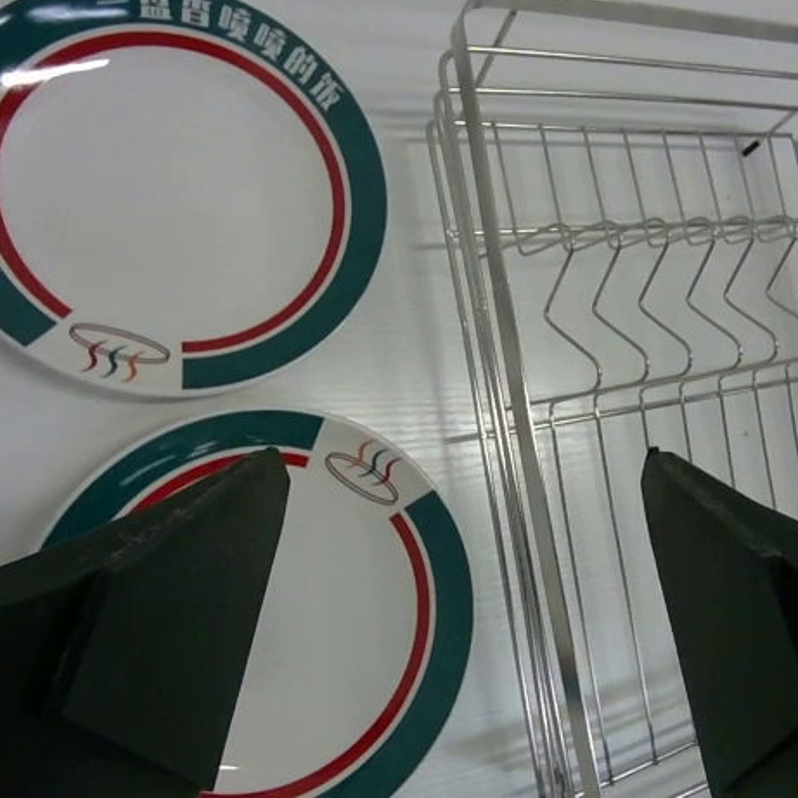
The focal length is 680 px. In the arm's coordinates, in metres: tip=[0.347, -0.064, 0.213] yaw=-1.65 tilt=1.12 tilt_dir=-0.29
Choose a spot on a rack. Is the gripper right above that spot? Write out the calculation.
Rack: at (660, 210)
Going straight down, the gripper lands at: (315, 500)
Gap right in the image ≈ 0.215 m
Gap up in the image ≈ 0.191 m
Image right, in the arm's axes = (cos(yaw), sin(yaw)) = (cos(-1.65), sin(-1.65)) = (-0.079, -0.997)
Image up, in the arm's axes = (-sin(yaw), cos(yaw)) = (0.997, -0.079)
Move = gap right * image right + gap up * image up = 0.215 * (-0.079, -0.997) + 0.191 * (0.997, -0.079) = (0.173, -0.229) m
Target = tip + move = (0.347, -0.064) + (0.173, -0.229) = (0.520, -0.293) m
Length of the move = sqrt(0.173^2 + (-0.229)^2) = 0.287 m
Lined up (within 0.02 m)? 0.287 >= 0.02, so no
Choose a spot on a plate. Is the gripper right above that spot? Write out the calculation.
Plate: at (160, 201)
Going straight down, the gripper lands at: (315, 500)
Gap right in the image ≈ -0.080 m
Gap up in the image ≈ 0.139 m
Image right, in the arm's axes = (cos(yaw), sin(yaw)) = (cos(-1.65), sin(-1.65)) = (-0.079, -0.997)
Image up, in the arm's axes = (-sin(yaw), cos(yaw)) = (0.997, -0.079)
Move = gap right * image right + gap up * image up = -0.080 * (-0.079, -0.997) + 0.139 * (0.997, -0.079) = (0.145, 0.069) m
Target = tip + move = (0.347, -0.064) + (0.145, 0.069) = (0.492, 0.005) m
Length of the move = sqrt(0.145^2 + 0.069^2) = 0.161 m
Lined up (within 0.02 m)? 0.161 >= 0.02, so no
